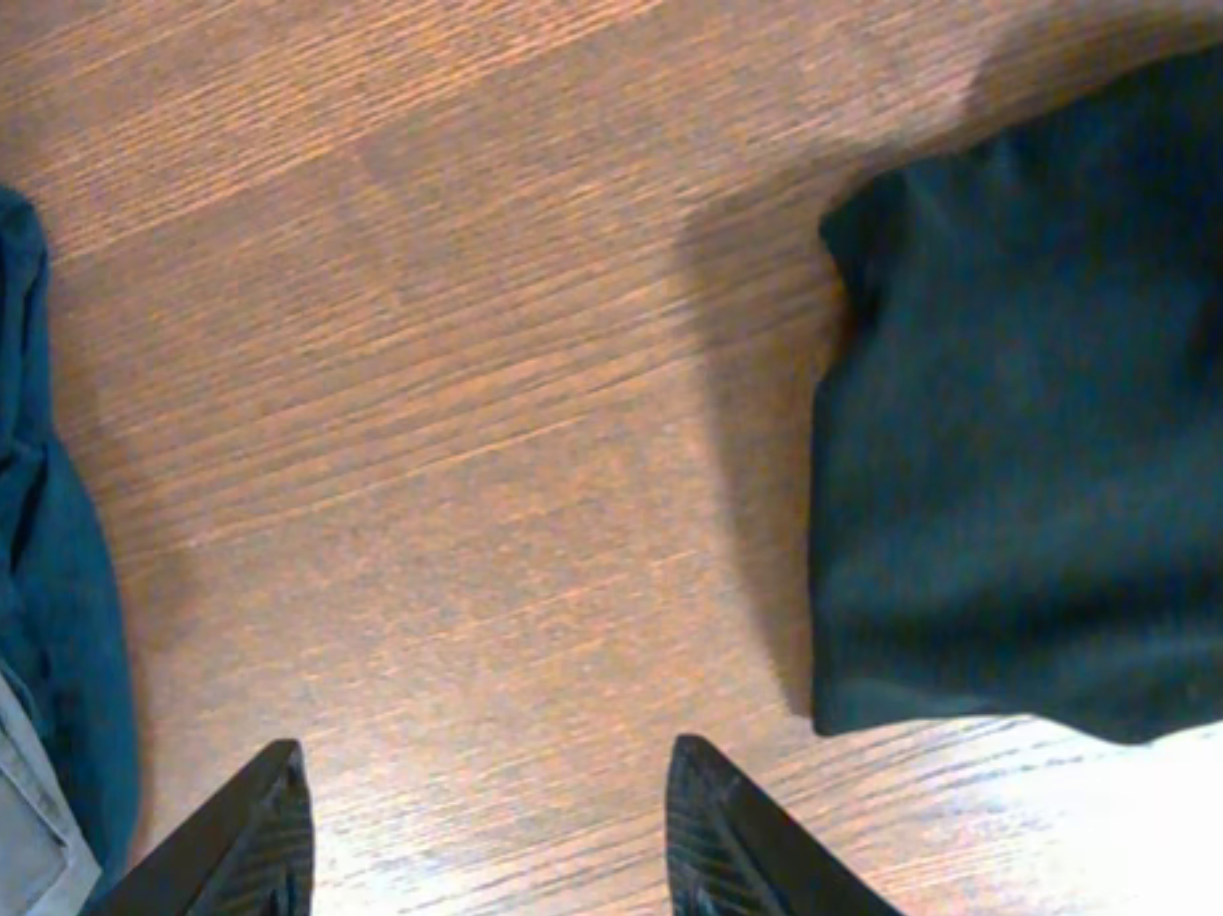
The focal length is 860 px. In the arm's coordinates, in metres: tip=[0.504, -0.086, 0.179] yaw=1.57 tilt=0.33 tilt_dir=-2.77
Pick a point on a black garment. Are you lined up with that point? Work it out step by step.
Black garment: pixel (1078, 480)
Where the gripper would land: (562, 496)
Gap right in the image ≈ 0.151 m
Gap up in the image ≈ 0.012 m
Image right, in the arm's axes = (cos(yaw), sin(yaw)) = (cos(1.57), sin(1.57)) = (0.001, 1.000)
Image up, in the arm's axes = (-sin(yaw), cos(yaw)) = (-1.000, 0.001)
Move = gap right · image right + gap up · image up = 0.151 · (0.001, 1.000) + 0.012 · (-1.000, 0.001) = (-0.012, 0.151) m
Target = tip + move = (0.504, -0.086) + (-0.012, 0.151) = (0.492, 0.065) m
Length of the move = √((-0.012)² + 0.151²) = 0.151 m
Lined up (within 0.02 m)? 0.151 ≥ 0.02, so no
